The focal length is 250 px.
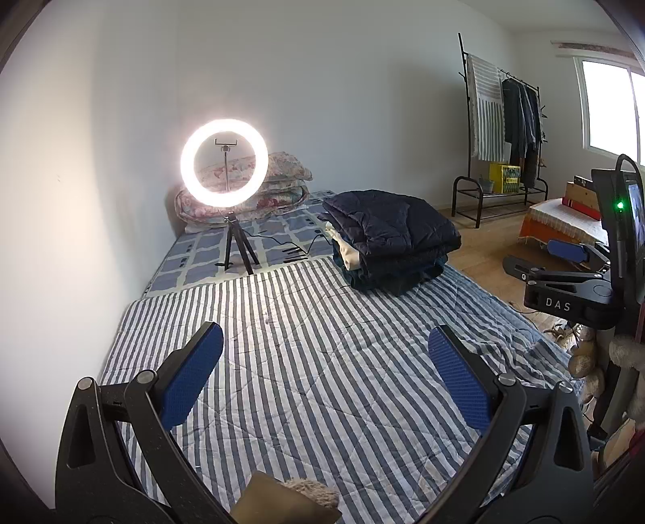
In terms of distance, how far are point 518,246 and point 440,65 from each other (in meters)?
1.688

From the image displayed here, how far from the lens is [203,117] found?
1354 millimetres

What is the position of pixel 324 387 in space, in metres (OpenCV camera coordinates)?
(0.000, 0.228, 0.369)

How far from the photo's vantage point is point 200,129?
1.777 feet

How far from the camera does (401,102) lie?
1.662m

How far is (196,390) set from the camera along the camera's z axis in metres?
0.081

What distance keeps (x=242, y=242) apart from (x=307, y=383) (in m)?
0.469

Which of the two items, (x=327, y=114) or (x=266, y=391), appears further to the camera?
(x=327, y=114)

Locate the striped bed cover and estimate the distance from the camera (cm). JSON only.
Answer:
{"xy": [323, 363], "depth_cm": 41.8}

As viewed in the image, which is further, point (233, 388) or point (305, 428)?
point (233, 388)

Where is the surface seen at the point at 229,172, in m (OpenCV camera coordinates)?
(-0.466, -0.386, 1.109)

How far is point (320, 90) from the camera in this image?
149.9cm

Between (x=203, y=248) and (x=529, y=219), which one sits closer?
(x=203, y=248)

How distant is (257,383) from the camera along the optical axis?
1.239 ft

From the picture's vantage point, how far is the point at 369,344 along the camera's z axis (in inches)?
17.60

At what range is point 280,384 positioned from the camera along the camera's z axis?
377mm

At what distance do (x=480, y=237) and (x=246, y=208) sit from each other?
1.555 meters

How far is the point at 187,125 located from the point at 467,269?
1975 millimetres

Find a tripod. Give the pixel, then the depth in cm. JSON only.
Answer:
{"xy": [231, 231], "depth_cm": 71.0}
